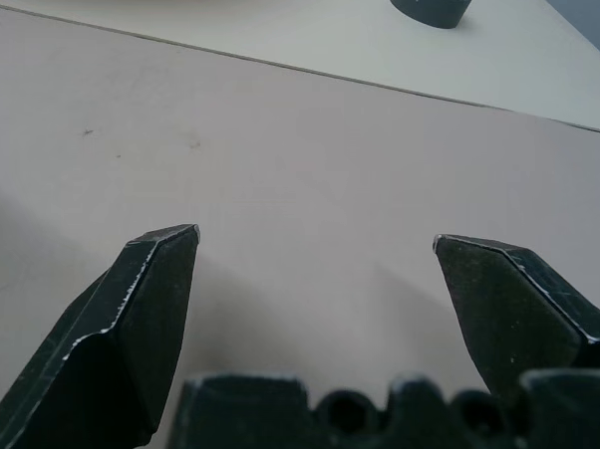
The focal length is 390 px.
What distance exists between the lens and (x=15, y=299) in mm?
98

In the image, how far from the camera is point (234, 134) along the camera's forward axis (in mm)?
163

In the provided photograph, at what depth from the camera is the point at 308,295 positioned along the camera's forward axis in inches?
4.79

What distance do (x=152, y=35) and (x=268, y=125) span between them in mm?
84

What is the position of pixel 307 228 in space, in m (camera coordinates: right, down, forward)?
(0.003, 0.001, 0.140)

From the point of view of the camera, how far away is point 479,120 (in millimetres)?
226

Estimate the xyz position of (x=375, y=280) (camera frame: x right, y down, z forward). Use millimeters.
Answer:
(25, 19, 132)

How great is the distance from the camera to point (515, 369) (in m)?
0.072

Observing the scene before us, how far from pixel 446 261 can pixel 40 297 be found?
104 mm

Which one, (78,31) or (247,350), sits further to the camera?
(78,31)

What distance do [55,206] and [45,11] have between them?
126mm

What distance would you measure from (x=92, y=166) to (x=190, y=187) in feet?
0.112

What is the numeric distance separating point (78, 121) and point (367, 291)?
0.122 m

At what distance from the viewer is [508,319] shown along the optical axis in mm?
73

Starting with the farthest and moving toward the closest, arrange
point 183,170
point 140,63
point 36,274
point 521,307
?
point 140,63 > point 183,170 > point 36,274 > point 521,307

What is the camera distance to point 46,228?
0.114m

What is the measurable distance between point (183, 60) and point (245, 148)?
67 mm

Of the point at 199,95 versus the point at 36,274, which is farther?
the point at 199,95

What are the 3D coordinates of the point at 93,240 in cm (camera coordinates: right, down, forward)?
(-6.2, 0.5, 11.5)

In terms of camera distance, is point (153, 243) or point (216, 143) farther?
point (216, 143)

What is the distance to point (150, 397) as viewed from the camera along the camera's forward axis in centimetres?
6.5

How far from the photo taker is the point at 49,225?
0.376 ft

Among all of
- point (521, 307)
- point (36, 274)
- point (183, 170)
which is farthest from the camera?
point (183, 170)
